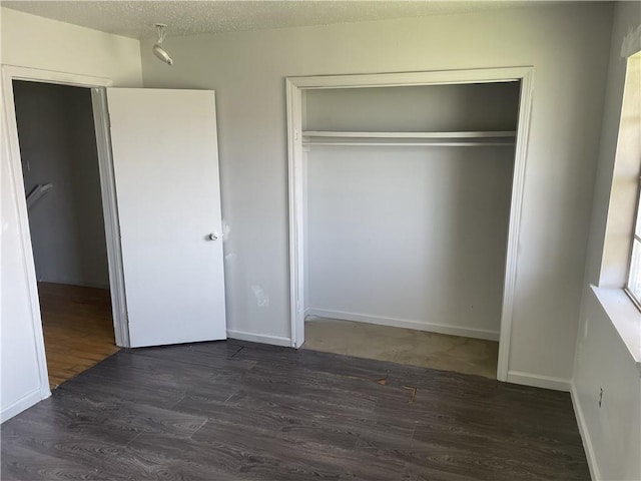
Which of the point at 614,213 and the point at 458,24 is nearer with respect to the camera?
the point at 614,213

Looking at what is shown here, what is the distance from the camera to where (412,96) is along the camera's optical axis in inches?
147

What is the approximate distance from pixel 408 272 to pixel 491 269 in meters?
0.66

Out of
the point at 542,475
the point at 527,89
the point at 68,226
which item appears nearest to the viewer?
the point at 542,475

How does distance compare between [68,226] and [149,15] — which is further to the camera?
[68,226]

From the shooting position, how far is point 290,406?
296cm

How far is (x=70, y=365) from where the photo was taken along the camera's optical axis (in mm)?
3473

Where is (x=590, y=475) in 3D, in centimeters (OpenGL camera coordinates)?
(130, -113, -232)

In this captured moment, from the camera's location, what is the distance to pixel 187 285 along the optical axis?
373 cm

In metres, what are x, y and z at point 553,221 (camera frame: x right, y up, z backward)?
(1.42, 0.11, -2.93)

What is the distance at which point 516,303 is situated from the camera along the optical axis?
3.11 metres

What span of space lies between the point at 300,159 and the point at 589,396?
2.33 meters

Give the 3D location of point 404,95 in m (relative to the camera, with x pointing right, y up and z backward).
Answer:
(0.65, 1.13, -3.74)

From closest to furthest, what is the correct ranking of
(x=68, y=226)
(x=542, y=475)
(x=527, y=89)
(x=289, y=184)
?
(x=542, y=475), (x=527, y=89), (x=289, y=184), (x=68, y=226)

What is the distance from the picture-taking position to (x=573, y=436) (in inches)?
104

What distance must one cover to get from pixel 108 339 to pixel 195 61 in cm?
230

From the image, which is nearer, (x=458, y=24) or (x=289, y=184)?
(x=458, y=24)

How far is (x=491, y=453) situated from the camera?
2514 mm

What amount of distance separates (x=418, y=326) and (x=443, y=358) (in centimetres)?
55

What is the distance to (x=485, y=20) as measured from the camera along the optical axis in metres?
2.84

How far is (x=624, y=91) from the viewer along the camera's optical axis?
92.0 inches

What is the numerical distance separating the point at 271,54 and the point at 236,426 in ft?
7.95

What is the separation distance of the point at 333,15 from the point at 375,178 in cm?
139
